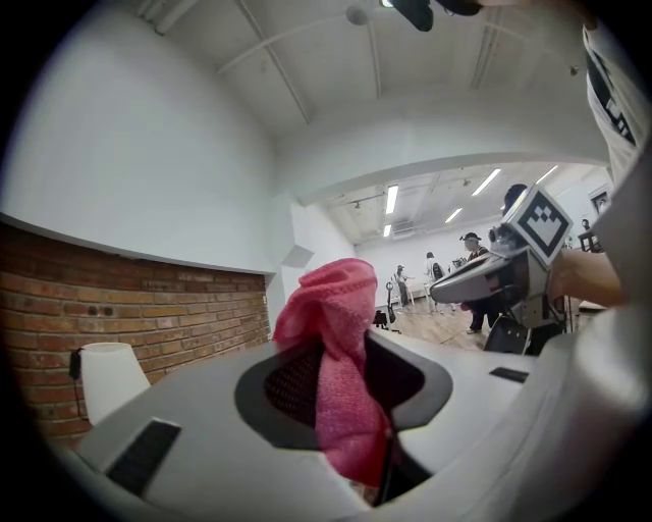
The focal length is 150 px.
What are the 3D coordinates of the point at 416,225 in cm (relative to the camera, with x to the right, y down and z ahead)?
(249.6, -91.1, 440.4)

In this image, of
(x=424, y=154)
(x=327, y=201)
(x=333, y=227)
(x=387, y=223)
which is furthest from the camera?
(x=387, y=223)

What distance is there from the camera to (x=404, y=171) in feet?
4.165

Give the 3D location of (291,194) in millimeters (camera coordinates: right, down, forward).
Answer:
(-418, -586, 1388)

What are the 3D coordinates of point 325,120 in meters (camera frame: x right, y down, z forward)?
(-0.117, -1.570, 1.453)

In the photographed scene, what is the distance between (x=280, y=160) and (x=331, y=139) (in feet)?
2.040

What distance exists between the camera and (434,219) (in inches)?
169.76

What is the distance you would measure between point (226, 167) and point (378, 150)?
50.40 inches

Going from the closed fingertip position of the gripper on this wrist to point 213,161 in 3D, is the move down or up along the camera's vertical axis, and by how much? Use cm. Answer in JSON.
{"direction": "up", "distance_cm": 65.3}

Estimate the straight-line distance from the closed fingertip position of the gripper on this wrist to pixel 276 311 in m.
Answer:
1.232

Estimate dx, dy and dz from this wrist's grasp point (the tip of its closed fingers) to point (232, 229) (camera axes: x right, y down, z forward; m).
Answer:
(-0.656, -0.214, 0.749)

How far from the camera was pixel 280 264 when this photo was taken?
1.214m

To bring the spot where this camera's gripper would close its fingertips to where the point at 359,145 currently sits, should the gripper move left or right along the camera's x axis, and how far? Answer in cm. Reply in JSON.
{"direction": "right", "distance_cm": 22.2}

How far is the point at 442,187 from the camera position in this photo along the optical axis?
117.83 inches

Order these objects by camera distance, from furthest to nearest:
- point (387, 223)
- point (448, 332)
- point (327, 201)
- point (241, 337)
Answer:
point (387, 223) → point (327, 201) → point (448, 332) → point (241, 337)

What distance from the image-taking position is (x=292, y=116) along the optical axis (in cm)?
135.4

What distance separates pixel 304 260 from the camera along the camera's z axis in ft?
4.915

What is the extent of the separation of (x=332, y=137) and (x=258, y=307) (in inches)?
70.37

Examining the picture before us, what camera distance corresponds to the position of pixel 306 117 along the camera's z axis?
138.5 centimetres

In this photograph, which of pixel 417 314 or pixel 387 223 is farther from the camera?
pixel 387 223

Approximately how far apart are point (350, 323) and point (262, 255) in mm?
1154

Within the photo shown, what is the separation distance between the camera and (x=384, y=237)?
15.792 feet

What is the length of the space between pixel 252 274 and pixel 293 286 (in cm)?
37.8

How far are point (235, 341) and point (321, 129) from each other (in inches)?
83.57

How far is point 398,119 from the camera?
1221 mm

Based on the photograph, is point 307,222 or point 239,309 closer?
point 239,309

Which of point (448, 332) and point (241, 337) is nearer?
point (241, 337)
